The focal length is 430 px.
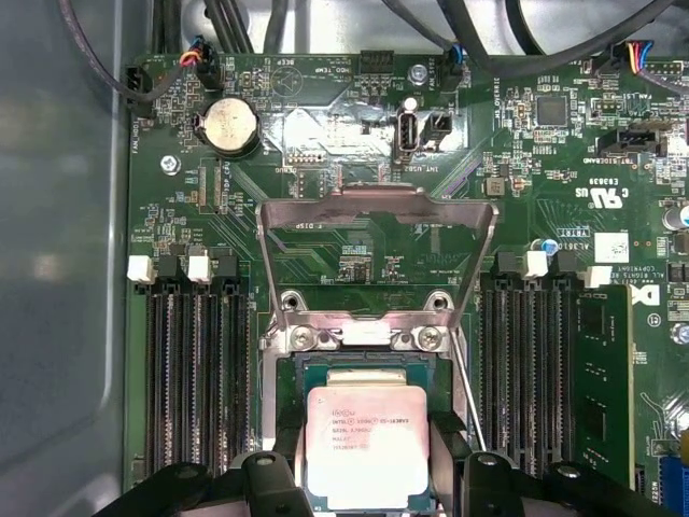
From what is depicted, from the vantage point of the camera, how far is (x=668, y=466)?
15.7cm

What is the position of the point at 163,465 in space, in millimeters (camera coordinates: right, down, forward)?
(-68, 76, 158)

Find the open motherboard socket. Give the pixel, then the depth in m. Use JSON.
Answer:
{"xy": [361, 336], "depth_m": 0.157}

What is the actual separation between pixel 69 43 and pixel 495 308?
169 mm

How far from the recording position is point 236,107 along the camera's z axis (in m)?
0.158

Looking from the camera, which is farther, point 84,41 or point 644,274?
point 644,274

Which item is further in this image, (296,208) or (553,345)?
(553,345)

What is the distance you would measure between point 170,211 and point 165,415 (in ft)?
0.252

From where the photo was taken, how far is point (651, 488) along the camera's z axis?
0.158 meters

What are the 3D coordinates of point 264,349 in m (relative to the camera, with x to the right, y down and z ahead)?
(-0.030, 0.032, 0.159)

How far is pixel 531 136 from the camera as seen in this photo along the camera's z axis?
16.5 cm

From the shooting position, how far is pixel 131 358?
0.159 m

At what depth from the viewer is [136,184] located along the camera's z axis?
0.535 feet

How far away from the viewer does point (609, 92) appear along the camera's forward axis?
0.165 metres

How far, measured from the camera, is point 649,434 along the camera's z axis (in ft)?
0.527

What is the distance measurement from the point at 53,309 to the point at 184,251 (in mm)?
49

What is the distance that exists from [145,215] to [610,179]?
18.1 centimetres

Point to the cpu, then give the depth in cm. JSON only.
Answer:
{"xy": [370, 447], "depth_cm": 14.7}

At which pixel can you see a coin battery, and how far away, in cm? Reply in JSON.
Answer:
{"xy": [231, 123], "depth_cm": 15.8}

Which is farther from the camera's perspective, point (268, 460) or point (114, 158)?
point (114, 158)
